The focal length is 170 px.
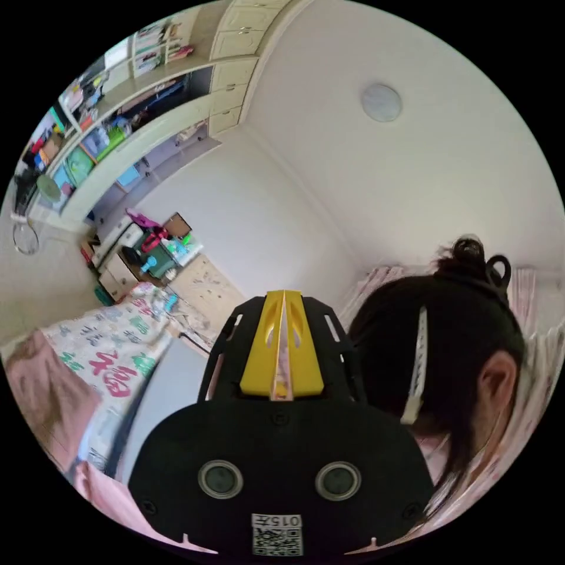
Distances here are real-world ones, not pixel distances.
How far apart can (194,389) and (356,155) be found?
233.7 centimetres

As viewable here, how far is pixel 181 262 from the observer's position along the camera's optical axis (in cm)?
148.1

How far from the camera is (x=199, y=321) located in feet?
4.637

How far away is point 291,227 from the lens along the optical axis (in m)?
2.149

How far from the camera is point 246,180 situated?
72.95 inches

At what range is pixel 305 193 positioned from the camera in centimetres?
221.7

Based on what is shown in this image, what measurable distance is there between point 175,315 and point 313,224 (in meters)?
2.091

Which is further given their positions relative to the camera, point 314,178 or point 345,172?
point 314,178

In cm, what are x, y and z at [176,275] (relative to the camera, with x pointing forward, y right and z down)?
(149.4, -112.3, -14.2)

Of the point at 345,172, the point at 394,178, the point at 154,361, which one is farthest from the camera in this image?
the point at 345,172

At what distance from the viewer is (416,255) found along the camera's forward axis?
5.539ft

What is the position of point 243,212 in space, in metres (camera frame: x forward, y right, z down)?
(1.845, -0.504, -0.918)

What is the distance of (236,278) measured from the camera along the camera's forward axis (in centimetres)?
179.4

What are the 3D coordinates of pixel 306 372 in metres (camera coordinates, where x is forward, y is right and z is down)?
(0.067, 0.009, 0.036)

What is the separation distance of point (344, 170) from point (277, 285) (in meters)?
1.599

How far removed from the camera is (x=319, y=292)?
2308 mm

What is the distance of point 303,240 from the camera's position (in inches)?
87.66

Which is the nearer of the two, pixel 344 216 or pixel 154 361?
pixel 154 361

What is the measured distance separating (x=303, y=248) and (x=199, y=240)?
1.322 meters

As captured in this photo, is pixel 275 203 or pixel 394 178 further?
pixel 275 203

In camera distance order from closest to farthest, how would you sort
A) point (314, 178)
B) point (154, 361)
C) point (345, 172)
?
point (154, 361) → point (345, 172) → point (314, 178)

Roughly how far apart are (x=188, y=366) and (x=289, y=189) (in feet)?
7.843

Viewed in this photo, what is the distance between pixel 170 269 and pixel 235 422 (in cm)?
176.8
